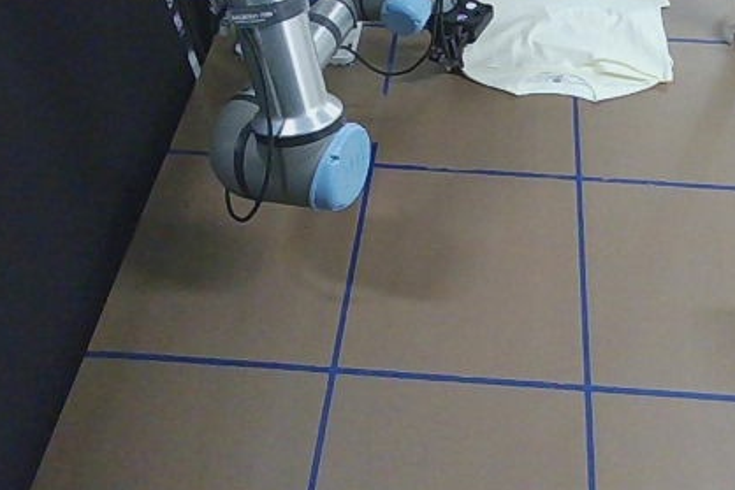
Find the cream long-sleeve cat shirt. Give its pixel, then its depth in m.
(588, 43), 1.442 m
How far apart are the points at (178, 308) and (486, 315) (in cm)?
51.0
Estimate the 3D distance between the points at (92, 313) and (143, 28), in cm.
52.8
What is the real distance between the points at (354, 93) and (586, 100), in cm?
48.4
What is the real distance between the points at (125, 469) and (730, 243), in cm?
103.5
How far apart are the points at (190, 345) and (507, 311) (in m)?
0.514
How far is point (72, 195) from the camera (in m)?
1.047
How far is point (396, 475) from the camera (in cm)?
93.2
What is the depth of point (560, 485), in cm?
92.8
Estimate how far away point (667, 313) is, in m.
1.077
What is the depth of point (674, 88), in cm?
136.7
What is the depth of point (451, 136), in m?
1.287
